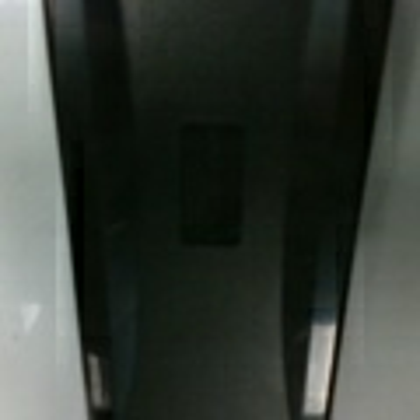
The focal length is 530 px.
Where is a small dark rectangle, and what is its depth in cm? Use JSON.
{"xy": [211, 155], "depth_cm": 8.1}
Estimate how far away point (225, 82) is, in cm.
7.6
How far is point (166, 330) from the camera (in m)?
0.095
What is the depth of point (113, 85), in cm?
7.7
